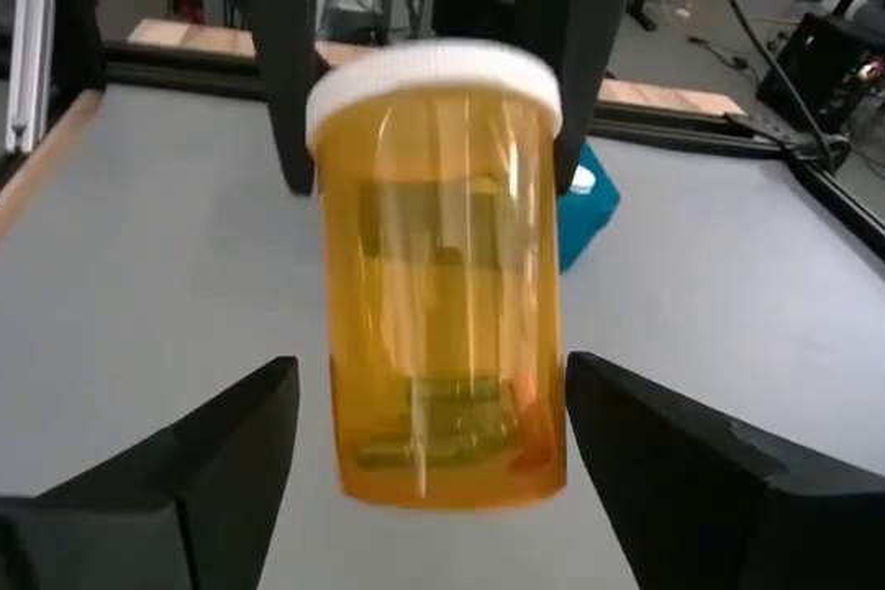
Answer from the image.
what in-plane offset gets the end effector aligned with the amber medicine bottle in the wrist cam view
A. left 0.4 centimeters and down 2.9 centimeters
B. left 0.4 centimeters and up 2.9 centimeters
B
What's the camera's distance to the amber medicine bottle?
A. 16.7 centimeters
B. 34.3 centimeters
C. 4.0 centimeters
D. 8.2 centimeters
D
